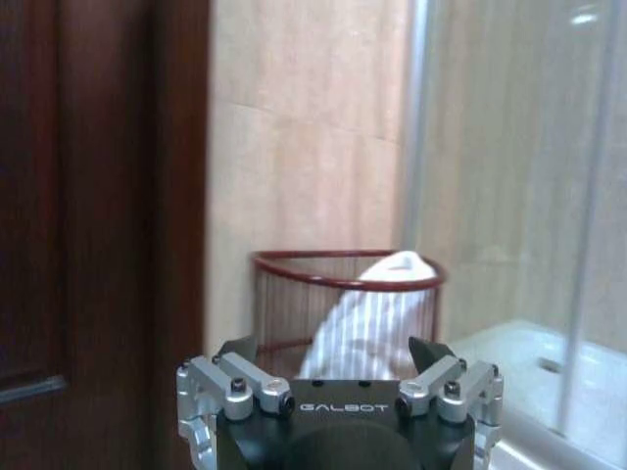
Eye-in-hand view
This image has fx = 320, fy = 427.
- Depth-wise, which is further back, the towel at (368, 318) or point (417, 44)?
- point (417, 44)
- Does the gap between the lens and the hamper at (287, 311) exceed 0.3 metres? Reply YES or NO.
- YES
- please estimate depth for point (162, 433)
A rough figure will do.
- 54 centimetres
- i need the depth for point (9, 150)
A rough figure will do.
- 47 centimetres
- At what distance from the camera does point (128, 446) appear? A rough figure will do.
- 60 centimetres
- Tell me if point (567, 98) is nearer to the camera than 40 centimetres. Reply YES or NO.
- NO
